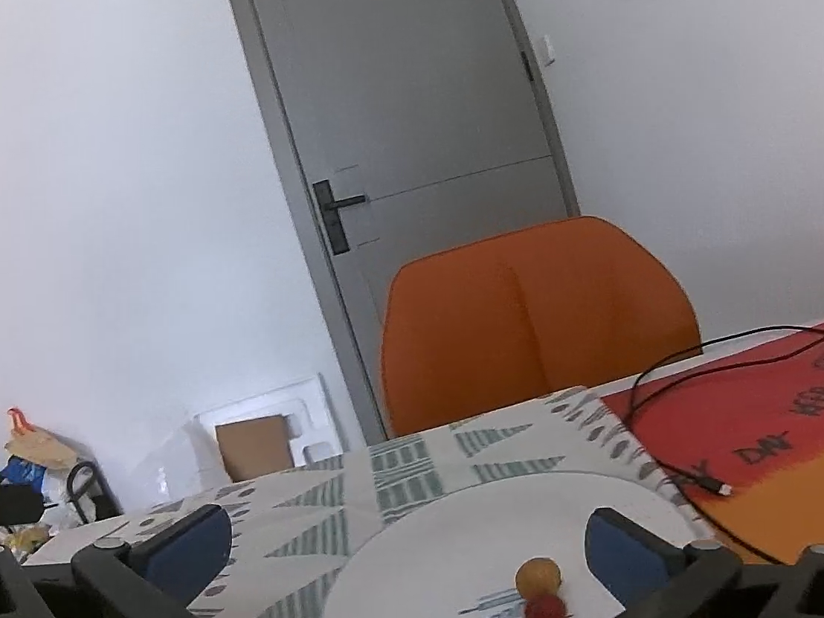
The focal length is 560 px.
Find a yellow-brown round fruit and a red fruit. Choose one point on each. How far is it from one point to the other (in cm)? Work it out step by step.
Yellow-brown round fruit: pixel (539, 575), depth ≈ 28.5 cm
Red fruit: pixel (544, 613), depth ≈ 26.8 cm
Offset across the image ≈ 1.5 cm
Depth offset = 28.5 - 26.8 = 1.7 cm
Straight-line distance = √(offset across the image² + depth offset²) = √(1.5² + 1.7²) = 2.3 cm
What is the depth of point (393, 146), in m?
1.65
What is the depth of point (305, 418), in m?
1.83
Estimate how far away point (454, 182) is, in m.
1.69
